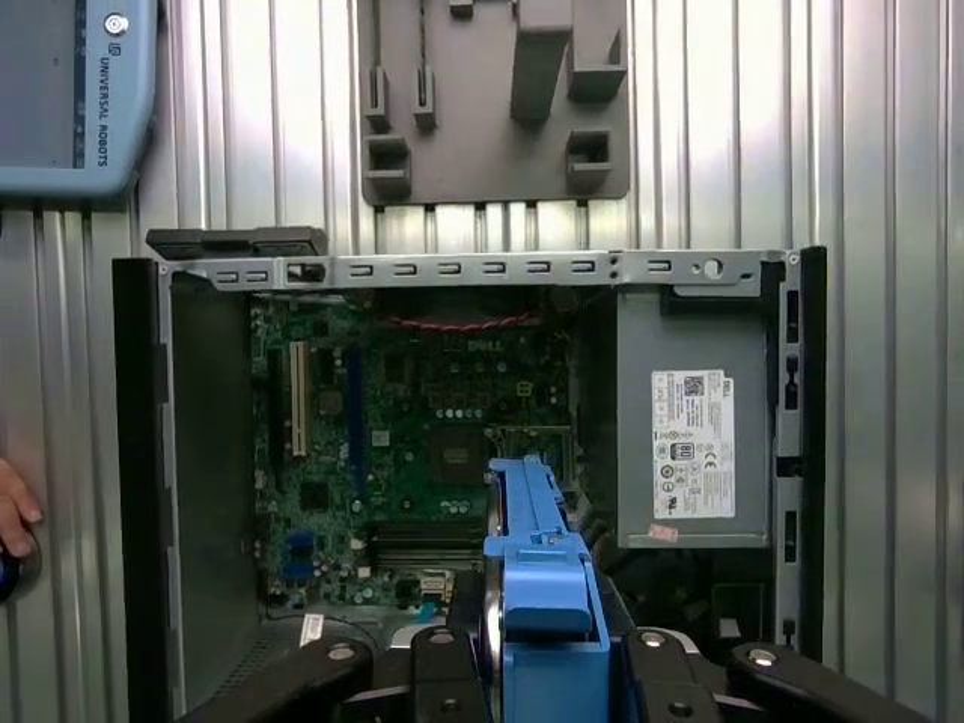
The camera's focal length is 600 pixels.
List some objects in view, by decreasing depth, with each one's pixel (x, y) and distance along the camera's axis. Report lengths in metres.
- gray plastic holder: [463, 101]; 0.455 m
- green motherboard: [377, 436]; 0.455 m
- black plastic part: [377, 103]; 0.440 m
- black plastic part: [387, 169]; 0.438 m
- black plastic part: [425, 98]; 0.436 m
- black plastic part: [597, 83]; 0.432 m
- black plastic part: [589, 164]; 0.418 m
- black plastic part: [544, 30]; 0.319 m
- black plastic part: [170, 244]; 0.318 m
- black plastic part: [140, 369]; 0.302 m
- black plastic part: [814, 259]; 0.292 m
- black plastic part: [794, 686]; 0.097 m
- black plastic part: [308, 684]; 0.096 m
- black plastic part: [665, 687]; 0.095 m
- black plastic part: [446, 686]; 0.094 m

